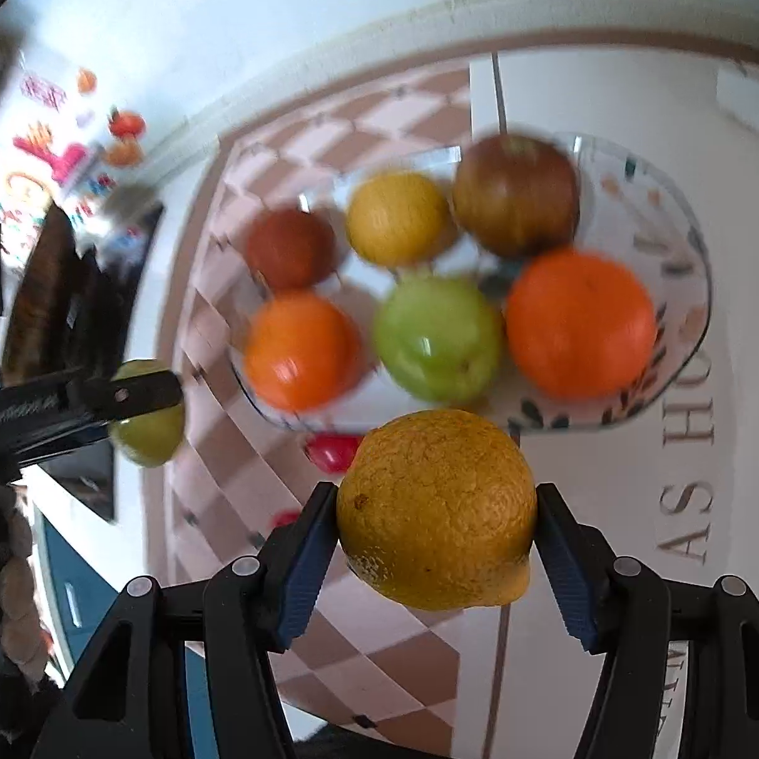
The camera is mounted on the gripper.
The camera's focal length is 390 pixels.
Side to side, the width of the yellow citrus at 435,509 is about 5.2 centimeters.
Of the reddish-brown fruit at 290,248 and the plate at 684,260, the camera is closer to the plate.
Checking the small red fruit at 329,452 against the yellow citrus at 435,509, the farther from the camera turns out to be the small red fruit.
Going straight from the small red fruit at 329,452 to the dark apple at 515,194 covers 14.8 centimeters.
